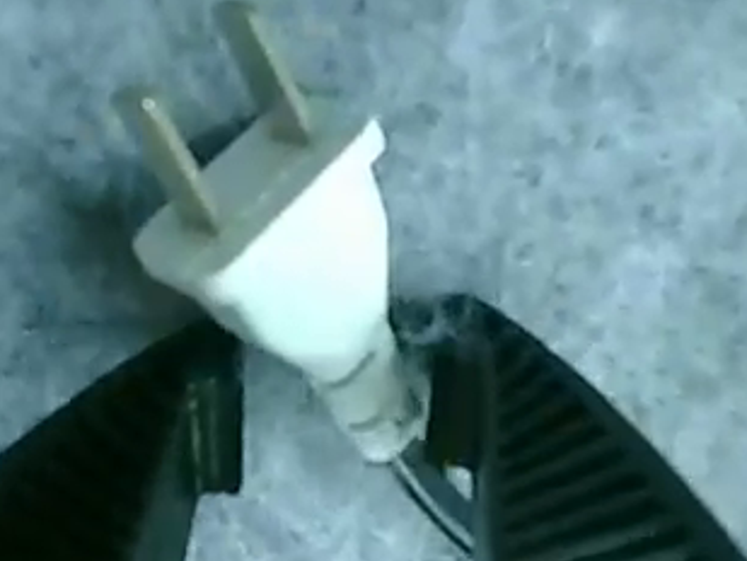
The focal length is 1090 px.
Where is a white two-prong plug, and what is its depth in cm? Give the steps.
Location: (271, 238)
Endpoints: (218, 320), (383, 140)
Size in pixels = sqrt((383 - 218)**2 + (320 - 140)**2) = 244 px
Actual size ~ 2.2 cm
Distance = focal length * actual size / size in pixels = 1090 * 2.2 / 244 = 9.8 cm
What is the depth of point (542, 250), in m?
0.114
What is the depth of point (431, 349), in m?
0.114
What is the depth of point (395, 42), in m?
0.104
